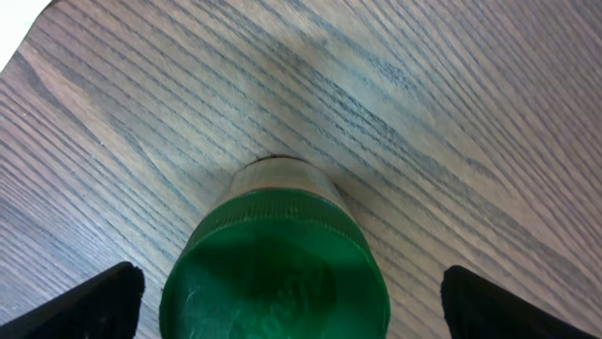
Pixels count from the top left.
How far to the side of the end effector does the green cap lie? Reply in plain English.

Looks like 0.6 cm left.

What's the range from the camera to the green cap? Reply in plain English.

Maybe 8.2 cm.

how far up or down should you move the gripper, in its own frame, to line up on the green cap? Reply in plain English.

Target offset 1.0 cm up.

